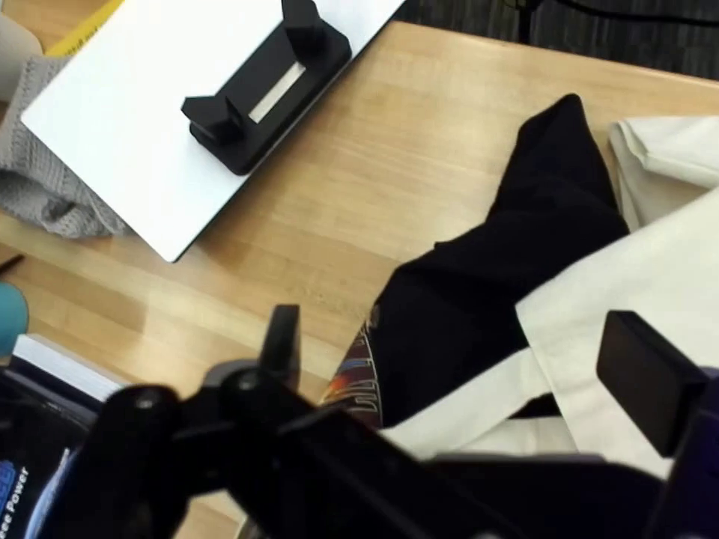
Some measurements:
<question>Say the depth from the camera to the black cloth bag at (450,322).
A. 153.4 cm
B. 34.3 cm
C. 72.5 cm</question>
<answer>B</answer>
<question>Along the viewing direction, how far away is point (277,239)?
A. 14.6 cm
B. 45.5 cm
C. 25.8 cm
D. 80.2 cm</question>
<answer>B</answer>
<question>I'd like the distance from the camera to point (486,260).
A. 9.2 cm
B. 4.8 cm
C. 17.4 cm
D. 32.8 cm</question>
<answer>D</answer>
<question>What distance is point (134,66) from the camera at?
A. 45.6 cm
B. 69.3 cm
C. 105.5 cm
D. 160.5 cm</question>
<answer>A</answer>
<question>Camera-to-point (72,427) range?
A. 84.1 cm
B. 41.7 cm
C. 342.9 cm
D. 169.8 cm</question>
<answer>B</answer>
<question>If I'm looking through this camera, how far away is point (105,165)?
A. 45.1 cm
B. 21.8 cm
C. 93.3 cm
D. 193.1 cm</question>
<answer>A</answer>
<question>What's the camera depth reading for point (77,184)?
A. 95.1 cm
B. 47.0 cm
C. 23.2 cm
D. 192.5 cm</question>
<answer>B</answer>
